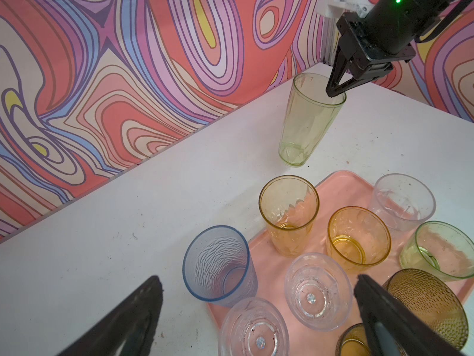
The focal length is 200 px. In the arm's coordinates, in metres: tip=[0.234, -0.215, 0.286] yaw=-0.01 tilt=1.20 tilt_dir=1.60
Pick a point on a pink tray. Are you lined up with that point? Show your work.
Pink tray: at (342, 190)
Going straight down, the gripper lands at: (277, 338)
Gap right in the picture ≈ 0.157 m
Gap up in the picture ≈ 0.235 m
Picture right, in the arm's axes = (cos(yaw), sin(yaw)) = (cos(-0.01), sin(-0.01)) = (1.000, -0.010)
Picture up, in the arm's axes = (-sin(yaw), cos(yaw)) = (0.010, 1.000)
Move = gap right × picture right + gap up × picture up = 0.157 × (1.000, -0.010) + 0.235 × (0.010, 1.000) = (0.159, 0.233) m
Target = tip + move = (0.234, -0.215) + (0.159, 0.233) = (0.393, 0.018) m
Distance to move = √(0.159² + 0.233²) = 0.282 m
Lined up (within 0.02 m)? 0.282 ≥ 0.02, so no
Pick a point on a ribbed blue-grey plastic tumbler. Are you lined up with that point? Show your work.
Ribbed blue-grey plastic tumbler: at (208, 255)
Going straight down, the gripper lands at: (277, 338)
Gap right in the picture ≈ -0.091 m
Gap up in the picture ≈ 0.085 m
Picture right, in the arm's axes = (cos(yaw), sin(yaw)) = (cos(-0.01), sin(-0.01)) = (1.000, -0.010)
Picture up, in the arm's axes = (-sin(yaw), cos(yaw)) = (0.010, 1.000)
Move = gap right × picture right + gap up × picture up = -0.091 × (1.000, -0.010) + 0.085 × (0.010, 1.000) = (-0.090, 0.086) m
Target = tip + move = (0.234, -0.215) + (-0.090, 0.086) = (0.144, -0.129) m
Distance to move = √((-0.090)² + 0.086²) = 0.124 m
Lined up (within 0.02 m)? 0.124 ≥ 0.02, so no
